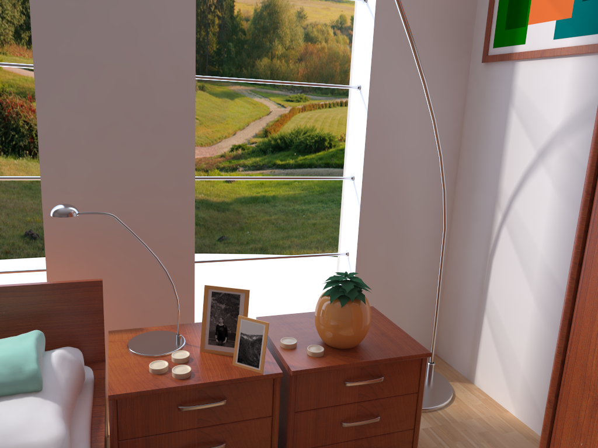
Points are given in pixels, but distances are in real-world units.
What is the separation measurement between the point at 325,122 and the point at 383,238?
1.86 metres

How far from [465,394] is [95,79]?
1.85m

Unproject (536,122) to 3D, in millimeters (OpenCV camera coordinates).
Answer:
(848, -362, 1851)

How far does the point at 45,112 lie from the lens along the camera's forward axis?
1690 mm

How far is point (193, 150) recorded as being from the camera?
1876 mm

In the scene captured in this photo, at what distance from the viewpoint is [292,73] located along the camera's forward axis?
3.80 metres

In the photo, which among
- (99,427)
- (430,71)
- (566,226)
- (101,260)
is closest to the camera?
(99,427)

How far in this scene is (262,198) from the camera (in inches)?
157

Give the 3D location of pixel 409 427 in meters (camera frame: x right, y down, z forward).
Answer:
(0.34, 0.63, 1.60)

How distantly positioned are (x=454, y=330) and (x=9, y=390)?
5.82 feet

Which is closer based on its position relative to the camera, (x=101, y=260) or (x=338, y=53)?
(x=101, y=260)

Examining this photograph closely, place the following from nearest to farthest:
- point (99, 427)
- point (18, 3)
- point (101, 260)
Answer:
point (99, 427) → point (101, 260) → point (18, 3)

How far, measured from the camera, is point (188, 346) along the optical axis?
4.94 ft

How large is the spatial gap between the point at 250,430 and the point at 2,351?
0.68m

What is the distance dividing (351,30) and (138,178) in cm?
247

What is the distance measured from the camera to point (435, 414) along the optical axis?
6.50 ft

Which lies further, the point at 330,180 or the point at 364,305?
the point at 330,180

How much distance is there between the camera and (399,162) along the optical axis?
2173 millimetres

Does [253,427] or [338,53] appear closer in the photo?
[253,427]

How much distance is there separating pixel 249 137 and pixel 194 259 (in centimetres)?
207

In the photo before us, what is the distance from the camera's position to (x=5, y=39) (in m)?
3.37

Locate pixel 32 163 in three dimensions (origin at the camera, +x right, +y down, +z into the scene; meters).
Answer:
(-1.84, -0.42, 3.59)

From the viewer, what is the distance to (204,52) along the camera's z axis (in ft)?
12.2
